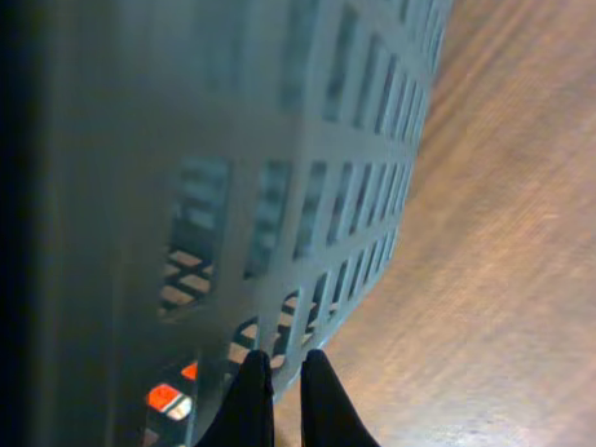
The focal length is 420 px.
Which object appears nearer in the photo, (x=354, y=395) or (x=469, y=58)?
(x=469, y=58)

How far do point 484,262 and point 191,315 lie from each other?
0.234 meters

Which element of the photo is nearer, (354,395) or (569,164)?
(569,164)

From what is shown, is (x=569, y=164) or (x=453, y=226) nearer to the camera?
(x=569, y=164)

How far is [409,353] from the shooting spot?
0.294 m

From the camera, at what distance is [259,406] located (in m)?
0.071

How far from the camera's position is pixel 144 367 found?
0.224 feet

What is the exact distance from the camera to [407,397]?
0.298m

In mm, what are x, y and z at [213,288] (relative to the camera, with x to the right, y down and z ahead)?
(-15, 12, 75)

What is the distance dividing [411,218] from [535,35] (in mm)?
129

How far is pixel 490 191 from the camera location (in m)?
0.257

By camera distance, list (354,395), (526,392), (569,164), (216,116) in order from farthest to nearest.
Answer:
(354,395) > (526,392) > (569,164) > (216,116)

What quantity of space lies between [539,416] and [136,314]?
279mm

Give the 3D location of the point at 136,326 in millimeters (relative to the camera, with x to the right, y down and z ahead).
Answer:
(-25, 16, 66)

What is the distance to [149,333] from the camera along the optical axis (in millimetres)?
68

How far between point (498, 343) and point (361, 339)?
0.308 ft

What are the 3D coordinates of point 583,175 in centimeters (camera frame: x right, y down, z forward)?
(16.1, -2.7, 23.2)

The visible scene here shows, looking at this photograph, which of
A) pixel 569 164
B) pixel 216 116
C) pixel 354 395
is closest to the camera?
pixel 216 116

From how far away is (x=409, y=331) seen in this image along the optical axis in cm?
29.2

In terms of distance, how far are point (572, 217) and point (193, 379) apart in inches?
9.46

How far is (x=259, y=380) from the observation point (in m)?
0.079

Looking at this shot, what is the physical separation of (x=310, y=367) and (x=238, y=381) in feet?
0.048

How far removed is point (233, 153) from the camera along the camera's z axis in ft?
0.232
